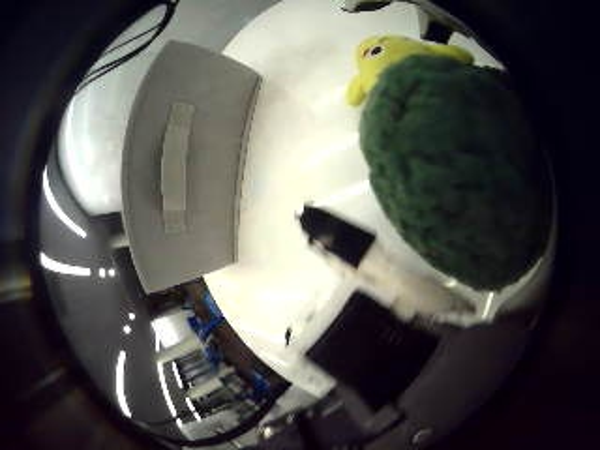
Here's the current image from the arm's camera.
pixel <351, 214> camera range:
11.2 centimeters
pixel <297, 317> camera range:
16.6 centimeters
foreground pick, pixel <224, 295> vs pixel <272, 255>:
Pixel <272, 255>
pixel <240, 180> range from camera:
19.6 centimeters
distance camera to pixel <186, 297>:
454.9 centimeters
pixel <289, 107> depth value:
13.3 centimeters
